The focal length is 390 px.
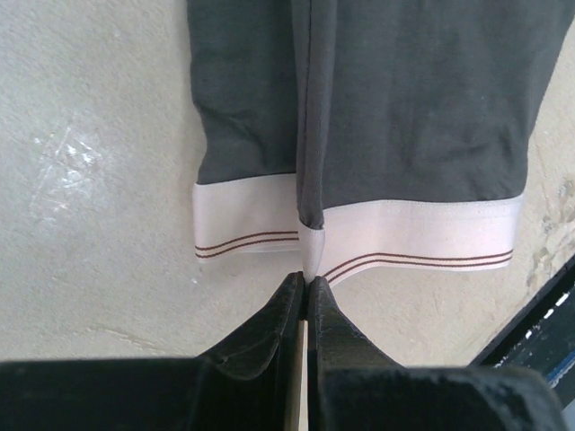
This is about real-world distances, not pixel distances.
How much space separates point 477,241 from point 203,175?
131mm

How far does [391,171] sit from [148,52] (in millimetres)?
103

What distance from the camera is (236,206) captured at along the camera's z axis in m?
0.164

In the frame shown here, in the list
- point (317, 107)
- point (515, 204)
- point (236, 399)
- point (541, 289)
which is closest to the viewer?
point (236, 399)

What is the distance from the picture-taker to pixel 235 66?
144 mm

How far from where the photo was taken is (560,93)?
18.8 centimetres

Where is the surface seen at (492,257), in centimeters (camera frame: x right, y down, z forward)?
(10.4, 2.1, 18.7)

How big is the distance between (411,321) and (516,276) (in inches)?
3.03

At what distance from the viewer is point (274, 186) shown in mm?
163

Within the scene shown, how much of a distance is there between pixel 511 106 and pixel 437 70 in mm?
39

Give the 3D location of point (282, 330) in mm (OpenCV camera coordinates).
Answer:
(-1, 27, 90)

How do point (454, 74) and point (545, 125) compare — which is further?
point (545, 125)

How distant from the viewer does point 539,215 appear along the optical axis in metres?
0.219

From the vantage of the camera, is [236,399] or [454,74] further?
[454,74]

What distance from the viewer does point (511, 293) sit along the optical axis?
23.9 cm

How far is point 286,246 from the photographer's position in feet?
0.572

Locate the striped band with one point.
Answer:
(418,233)

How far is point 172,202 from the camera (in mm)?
161
